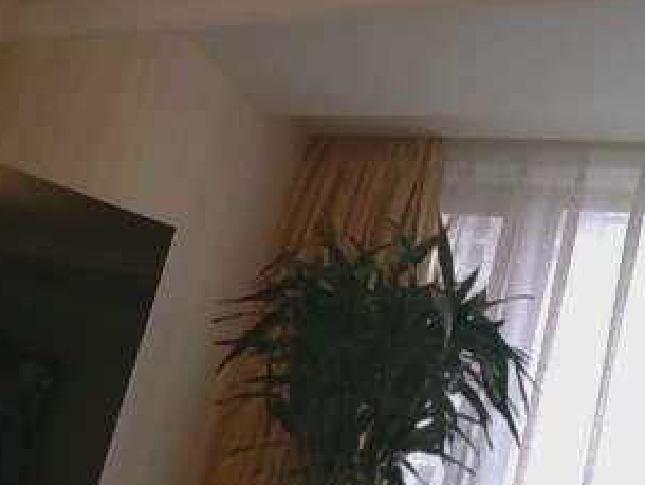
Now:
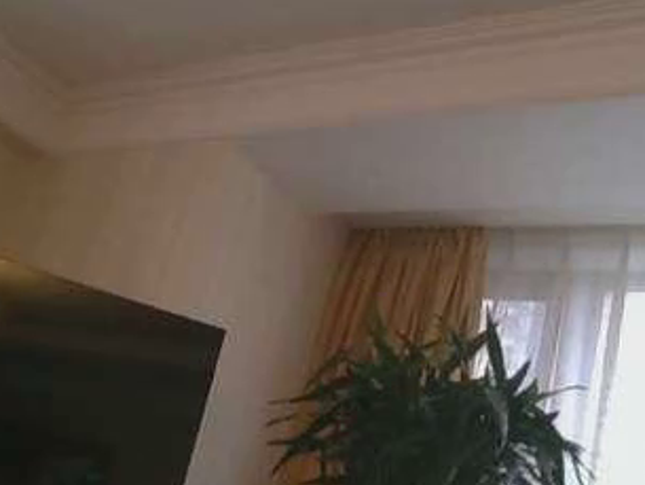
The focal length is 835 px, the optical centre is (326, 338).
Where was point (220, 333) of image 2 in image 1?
[170, 230]
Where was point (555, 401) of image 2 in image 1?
[502, 309]
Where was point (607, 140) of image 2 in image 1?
[570, 48]
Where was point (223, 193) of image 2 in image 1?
[178, 89]
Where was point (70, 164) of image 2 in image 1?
[20, 52]
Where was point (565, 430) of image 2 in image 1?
[511, 339]
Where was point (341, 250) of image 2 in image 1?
[299, 156]
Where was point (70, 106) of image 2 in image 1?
out of view
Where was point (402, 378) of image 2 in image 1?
[351, 280]
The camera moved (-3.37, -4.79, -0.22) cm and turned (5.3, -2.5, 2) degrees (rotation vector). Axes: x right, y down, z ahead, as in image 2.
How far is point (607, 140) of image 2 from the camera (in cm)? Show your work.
Match in image 1: (570, 48)
Lens distortion: small
Corrected for the turn = (570, 48) rotated by (-5.3, 2.5, -2) degrees = (594, 120)
Disparity in y = 120 - 140 = -20 px
Pixels from centre = 120 - 338 = -218 px
Depth = (focal length · move down - pixels from centre · move ahead) / disparity = (835 · (-4.79) - (-218) · (-0.22)) / (-20) = (-3999.65 - 47.96) / (-20) = -4047.61 / (-20) = 202.4 cm
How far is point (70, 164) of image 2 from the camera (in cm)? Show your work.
Match in image 1: (20, 52)
Lens distortion: small
Corrected for the turn = (20, 52) rotated by (-5.3, 2.5, -2) degrees = (60, 149)
Disparity in y = 149 - 164 = -15 px
Pixels from centre = 149 - 338 = -189 px
Depth = (focal length · move down - pixels from centre · move ahead) / disparity = (835 · (-4.79) - (-189) · (-0.22)) / (-15) = (-3999.65 - 41.58) / (-15) = -4041.23 / (-15) = 269.4 cm
